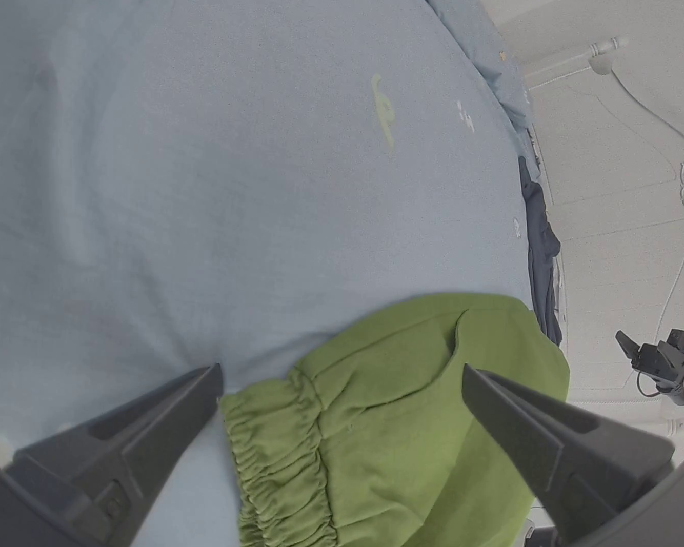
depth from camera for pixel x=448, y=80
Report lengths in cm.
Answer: Approximately 25.6 cm.
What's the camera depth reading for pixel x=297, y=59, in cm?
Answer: Approximately 10.6 cm.
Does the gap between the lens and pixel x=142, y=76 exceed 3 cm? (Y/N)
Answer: Y.
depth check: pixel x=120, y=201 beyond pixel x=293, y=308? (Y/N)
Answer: N.
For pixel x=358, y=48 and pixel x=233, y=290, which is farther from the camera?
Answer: Pixel x=358, y=48.
